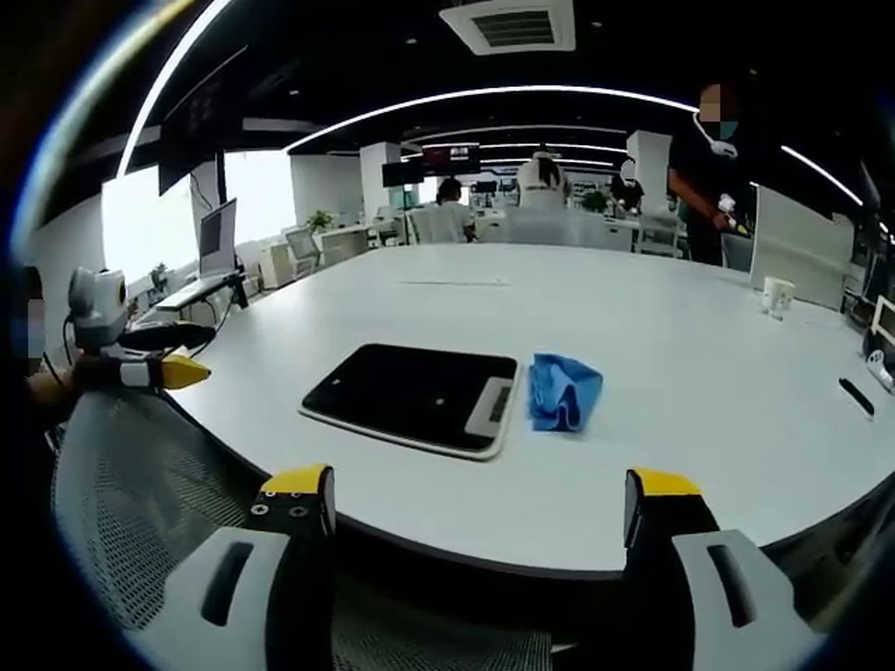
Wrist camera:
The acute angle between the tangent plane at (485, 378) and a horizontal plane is 1°.
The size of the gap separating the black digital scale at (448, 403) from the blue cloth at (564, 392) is 1.6 cm.
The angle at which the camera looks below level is 26°.
